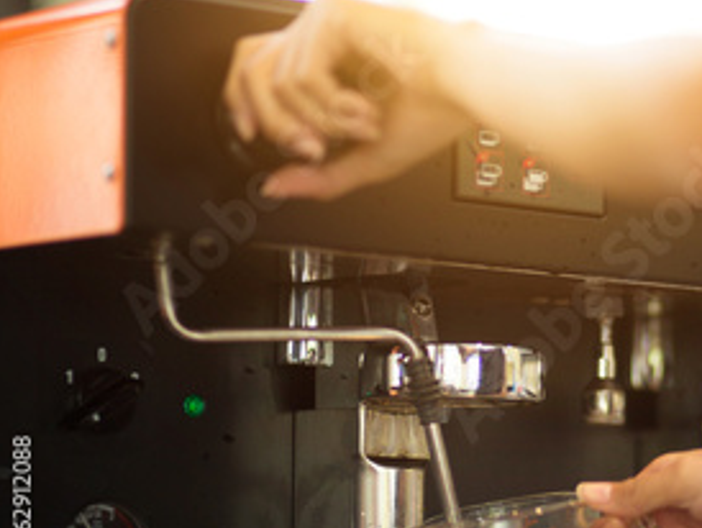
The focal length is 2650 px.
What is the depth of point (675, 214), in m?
1.385
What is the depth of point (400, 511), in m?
1.380
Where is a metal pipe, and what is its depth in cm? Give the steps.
Pixel: (267, 331)
Opposite edges: (157, 298), (426, 354)
Size in pixels = √((426 − 157)² + (354 − 298)²) = 275 px
True size ≈ 13.2 cm
Distance from the camera = focal length × true size / size in pixels = 2650 × 13.2 / 275 = 127.2 cm
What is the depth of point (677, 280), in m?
1.387
